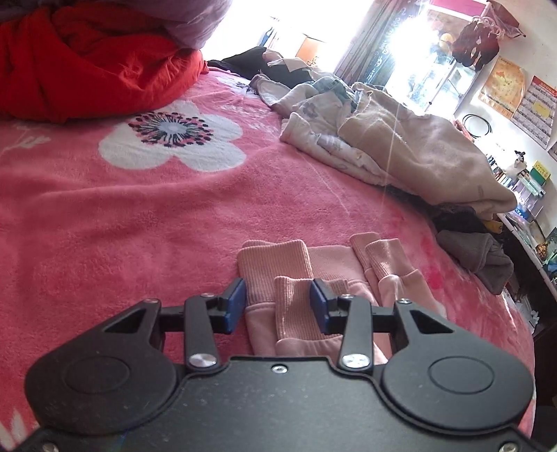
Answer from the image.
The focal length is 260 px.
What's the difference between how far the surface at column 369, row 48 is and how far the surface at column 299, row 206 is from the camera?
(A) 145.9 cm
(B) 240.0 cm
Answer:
(A)
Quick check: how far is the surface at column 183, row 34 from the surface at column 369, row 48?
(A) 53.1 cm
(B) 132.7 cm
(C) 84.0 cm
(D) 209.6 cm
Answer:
(D)
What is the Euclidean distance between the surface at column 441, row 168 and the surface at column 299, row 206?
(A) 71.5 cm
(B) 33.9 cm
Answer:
(B)
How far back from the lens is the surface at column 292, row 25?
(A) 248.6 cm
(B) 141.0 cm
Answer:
(A)
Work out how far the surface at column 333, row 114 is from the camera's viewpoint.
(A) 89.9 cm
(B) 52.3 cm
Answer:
(B)
